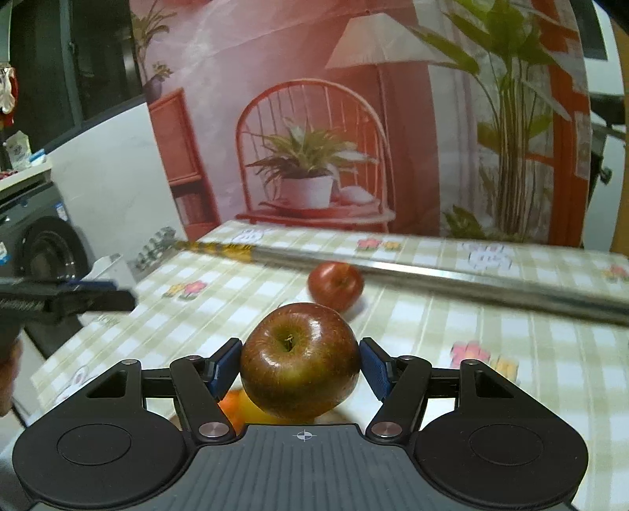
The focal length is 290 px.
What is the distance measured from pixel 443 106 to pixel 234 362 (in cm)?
62.3

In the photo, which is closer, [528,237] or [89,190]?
[528,237]

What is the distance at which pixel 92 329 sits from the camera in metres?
0.419

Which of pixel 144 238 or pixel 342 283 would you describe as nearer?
pixel 342 283

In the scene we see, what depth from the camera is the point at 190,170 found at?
854 mm

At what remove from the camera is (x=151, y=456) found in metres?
0.045

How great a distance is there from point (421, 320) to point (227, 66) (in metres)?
0.747

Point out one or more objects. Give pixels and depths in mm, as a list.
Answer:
- red-green apple [298, 361]: 112 mm

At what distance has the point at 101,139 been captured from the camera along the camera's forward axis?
1.096 m

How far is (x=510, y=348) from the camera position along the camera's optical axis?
242 mm

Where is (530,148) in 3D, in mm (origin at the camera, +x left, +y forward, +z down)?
(-476, 436, -270)

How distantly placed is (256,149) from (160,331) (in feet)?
1.797

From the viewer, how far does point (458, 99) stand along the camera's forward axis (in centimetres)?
46.1

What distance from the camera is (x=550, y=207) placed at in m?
0.468

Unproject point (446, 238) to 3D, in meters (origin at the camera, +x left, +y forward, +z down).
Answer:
(-0.345, 0.650, -0.094)

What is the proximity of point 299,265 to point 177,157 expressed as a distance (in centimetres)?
67.9

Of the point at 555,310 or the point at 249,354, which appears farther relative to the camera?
the point at 555,310

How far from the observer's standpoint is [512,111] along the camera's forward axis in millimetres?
416
